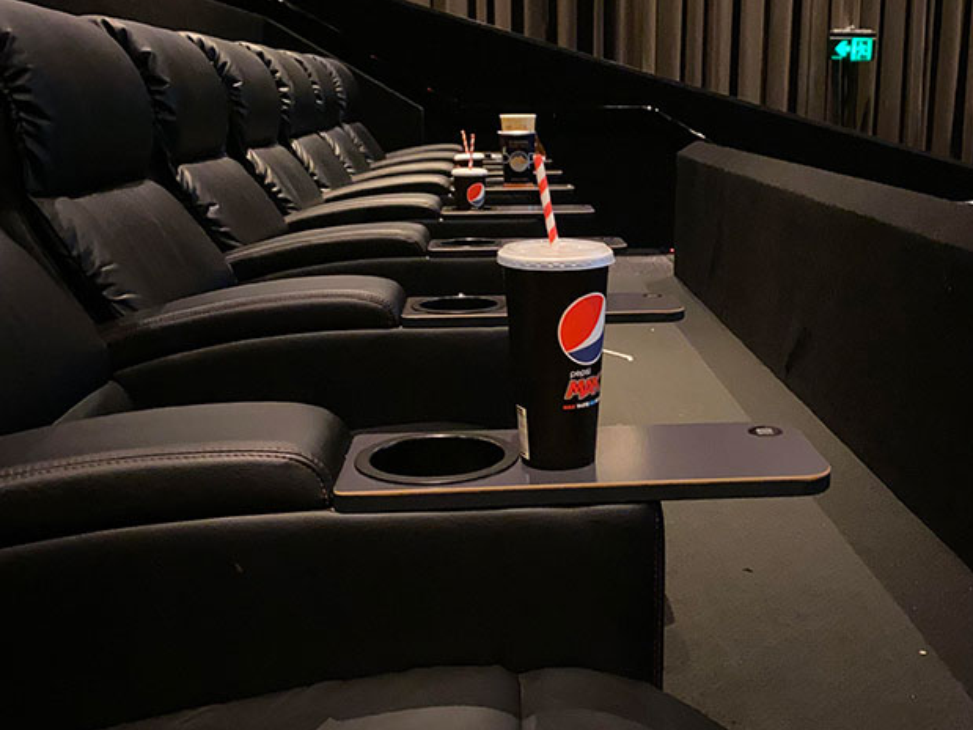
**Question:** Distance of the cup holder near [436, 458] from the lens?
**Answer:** About 1061 mm.

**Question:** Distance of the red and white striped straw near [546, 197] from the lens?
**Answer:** About 1145 mm.

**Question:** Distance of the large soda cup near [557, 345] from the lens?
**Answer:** About 992 mm.

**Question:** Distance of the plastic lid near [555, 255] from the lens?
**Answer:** About 984 mm.

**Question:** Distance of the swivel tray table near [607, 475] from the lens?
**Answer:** About 954 mm.

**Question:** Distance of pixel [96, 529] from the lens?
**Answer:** About 991 mm.

